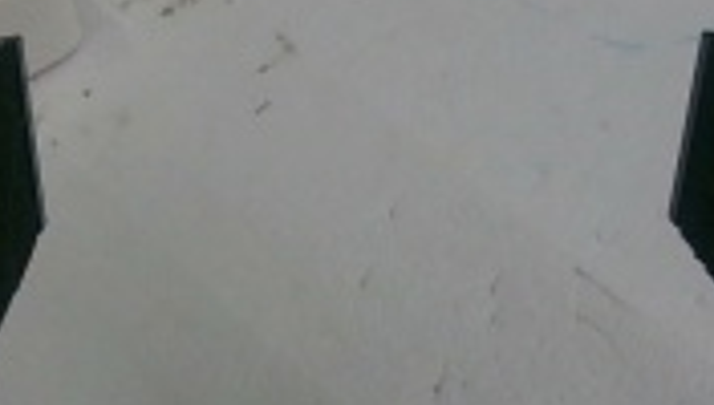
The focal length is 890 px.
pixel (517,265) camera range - 20.0 centimetres.
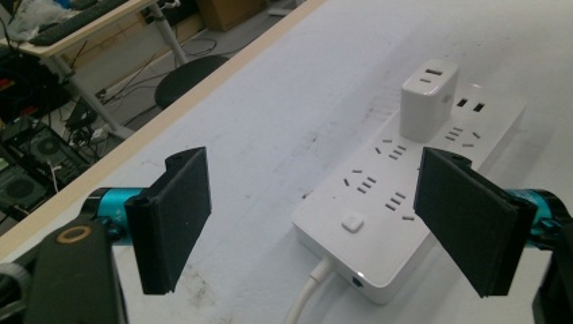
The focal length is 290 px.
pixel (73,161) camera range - 135.0 centimetres.
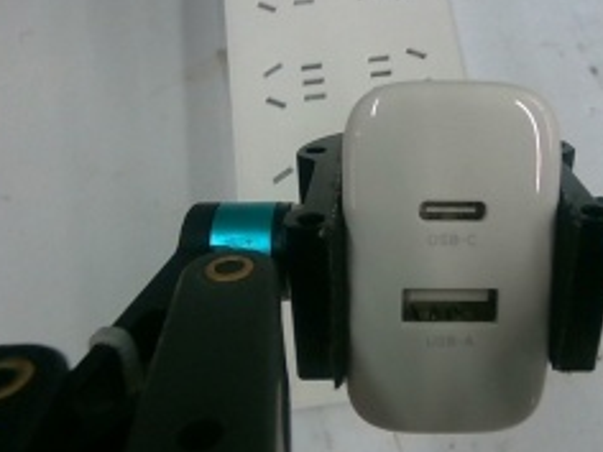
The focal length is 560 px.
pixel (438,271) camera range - 6.4 centimetres.
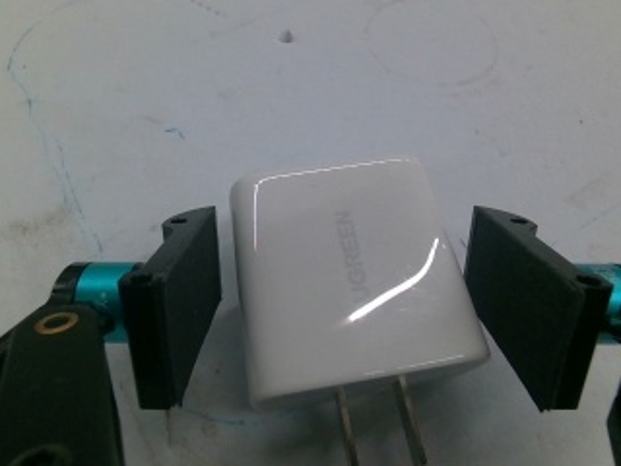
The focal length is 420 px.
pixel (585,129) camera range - 14.0 centimetres.
